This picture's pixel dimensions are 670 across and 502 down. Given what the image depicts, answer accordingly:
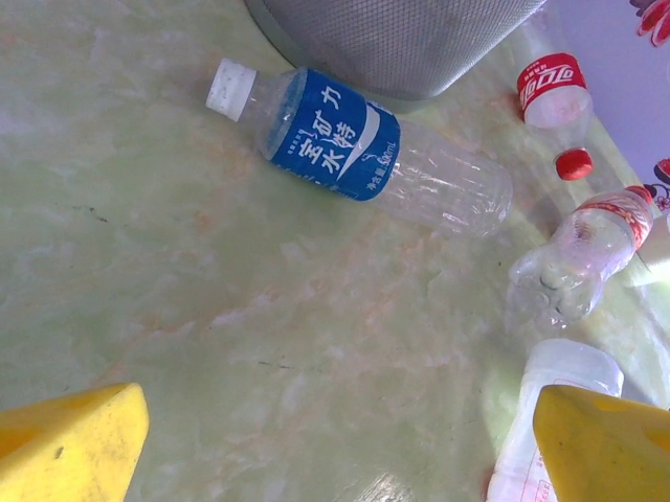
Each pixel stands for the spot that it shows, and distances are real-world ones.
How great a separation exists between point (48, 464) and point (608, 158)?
0.619 meters

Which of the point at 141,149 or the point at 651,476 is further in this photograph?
the point at 141,149

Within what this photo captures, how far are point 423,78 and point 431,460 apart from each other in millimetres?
265

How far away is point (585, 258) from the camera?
30.2cm

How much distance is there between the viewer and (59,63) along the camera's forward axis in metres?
0.231

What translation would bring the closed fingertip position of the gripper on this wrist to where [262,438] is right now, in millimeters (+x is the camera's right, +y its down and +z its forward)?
(-38, 66, 112)

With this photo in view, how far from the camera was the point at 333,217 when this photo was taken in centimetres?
28.0

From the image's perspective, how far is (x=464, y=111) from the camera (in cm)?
40.4

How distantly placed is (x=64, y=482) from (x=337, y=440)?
17.7cm

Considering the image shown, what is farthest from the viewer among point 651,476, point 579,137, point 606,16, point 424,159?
point 606,16

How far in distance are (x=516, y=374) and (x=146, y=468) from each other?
0.827 feet

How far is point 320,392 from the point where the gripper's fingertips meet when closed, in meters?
0.145

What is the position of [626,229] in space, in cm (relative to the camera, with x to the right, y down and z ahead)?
(24.1, -1.7, 33.6)

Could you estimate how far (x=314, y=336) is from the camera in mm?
242

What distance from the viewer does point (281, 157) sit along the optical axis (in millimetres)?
242

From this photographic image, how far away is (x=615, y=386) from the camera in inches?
9.76

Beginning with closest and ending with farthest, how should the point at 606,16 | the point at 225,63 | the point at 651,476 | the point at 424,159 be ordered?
the point at 651,476 → the point at 225,63 → the point at 424,159 → the point at 606,16

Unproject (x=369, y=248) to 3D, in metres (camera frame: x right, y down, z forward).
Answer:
(0.023, -0.002, 0.285)

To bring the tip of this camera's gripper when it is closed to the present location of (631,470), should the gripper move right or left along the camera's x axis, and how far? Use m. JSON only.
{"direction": "right", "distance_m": 0.047}

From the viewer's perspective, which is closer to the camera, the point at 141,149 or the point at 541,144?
the point at 141,149

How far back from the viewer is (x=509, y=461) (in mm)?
239

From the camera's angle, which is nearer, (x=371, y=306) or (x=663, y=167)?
(x=371, y=306)

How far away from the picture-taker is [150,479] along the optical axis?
7.08 inches

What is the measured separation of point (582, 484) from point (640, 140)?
0.646 metres

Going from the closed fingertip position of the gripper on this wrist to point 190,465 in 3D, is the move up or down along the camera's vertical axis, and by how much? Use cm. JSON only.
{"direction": "down", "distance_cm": 7.0}

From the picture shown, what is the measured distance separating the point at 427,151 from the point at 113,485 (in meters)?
0.235

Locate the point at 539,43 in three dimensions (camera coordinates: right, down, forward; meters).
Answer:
(0.226, -0.229, 0.450)
